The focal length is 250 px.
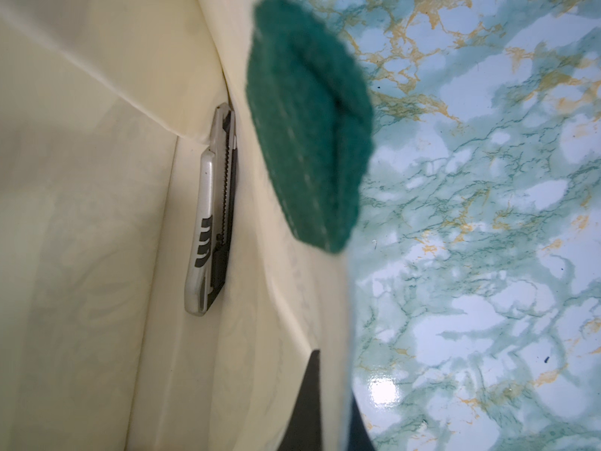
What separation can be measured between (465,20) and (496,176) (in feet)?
0.471

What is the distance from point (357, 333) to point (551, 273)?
196 mm

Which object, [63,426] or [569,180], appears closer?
[63,426]

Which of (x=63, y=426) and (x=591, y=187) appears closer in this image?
(x=63, y=426)

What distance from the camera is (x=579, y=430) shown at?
9.08 inches

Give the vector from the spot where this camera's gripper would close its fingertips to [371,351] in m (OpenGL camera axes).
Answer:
(0.061, -0.062, -0.142)

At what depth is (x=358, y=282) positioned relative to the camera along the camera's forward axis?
0.237 m

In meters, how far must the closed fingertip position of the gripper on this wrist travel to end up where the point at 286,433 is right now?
0.037

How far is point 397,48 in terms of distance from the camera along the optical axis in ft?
0.760

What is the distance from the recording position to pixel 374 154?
23.4 cm

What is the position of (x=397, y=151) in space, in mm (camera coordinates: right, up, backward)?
(93, 66, -233)

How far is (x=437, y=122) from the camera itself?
231 millimetres

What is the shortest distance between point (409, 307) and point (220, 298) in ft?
0.576

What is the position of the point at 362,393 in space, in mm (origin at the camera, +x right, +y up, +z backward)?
(60, -149, -239)

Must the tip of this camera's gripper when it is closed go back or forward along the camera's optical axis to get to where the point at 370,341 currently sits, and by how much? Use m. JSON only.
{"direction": "forward", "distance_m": 0.142}

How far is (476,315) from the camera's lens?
0.233 m

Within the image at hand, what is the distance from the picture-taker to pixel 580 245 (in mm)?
227

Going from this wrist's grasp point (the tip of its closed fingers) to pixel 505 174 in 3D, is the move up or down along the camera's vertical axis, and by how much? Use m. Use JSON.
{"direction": "up", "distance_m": 0.095}

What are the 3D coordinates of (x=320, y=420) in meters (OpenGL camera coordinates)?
(0.005, -0.046, -0.064)

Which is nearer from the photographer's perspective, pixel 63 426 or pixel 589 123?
pixel 63 426

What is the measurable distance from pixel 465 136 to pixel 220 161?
22.5cm

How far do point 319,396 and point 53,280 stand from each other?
21.5cm

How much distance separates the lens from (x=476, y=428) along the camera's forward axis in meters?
0.235

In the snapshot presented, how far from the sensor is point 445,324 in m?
0.234

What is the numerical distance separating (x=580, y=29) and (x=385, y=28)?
193 millimetres
